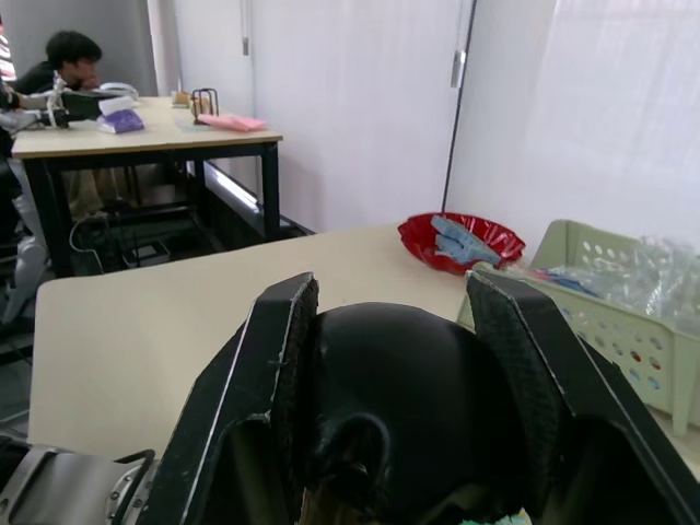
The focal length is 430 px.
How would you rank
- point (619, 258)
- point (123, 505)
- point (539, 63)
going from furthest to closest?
point (539, 63)
point (619, 258)
point (123, 505)

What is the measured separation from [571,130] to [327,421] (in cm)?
89.6

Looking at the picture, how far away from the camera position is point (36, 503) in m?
0.256

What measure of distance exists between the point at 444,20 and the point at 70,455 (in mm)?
1151

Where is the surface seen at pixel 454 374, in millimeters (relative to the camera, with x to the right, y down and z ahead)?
(18, 20, 72)

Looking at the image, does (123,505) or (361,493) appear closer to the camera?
(361,493)

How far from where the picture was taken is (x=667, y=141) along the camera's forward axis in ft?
2.221

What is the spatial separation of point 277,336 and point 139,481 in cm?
27.9

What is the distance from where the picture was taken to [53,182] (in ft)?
4.171

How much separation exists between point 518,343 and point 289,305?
39mm

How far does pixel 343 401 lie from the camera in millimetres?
66

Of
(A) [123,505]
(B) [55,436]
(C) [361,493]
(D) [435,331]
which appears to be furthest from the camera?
(B) [55,436]

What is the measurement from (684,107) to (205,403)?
839 millimetres

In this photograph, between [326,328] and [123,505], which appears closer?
[326,328]

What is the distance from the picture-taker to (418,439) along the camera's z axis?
0.205 feet

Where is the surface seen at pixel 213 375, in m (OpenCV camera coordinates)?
(-0.020, 0.017, 0.064)

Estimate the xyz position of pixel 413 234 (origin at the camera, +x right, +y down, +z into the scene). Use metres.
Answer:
(0.127, -0.047, 0.857)

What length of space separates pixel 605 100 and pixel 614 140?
7.4 cm

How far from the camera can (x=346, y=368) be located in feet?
0.233

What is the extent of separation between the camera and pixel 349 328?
79mm

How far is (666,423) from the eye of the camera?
45.2 cm

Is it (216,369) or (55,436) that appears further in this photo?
(55,436)

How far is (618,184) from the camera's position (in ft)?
2.456
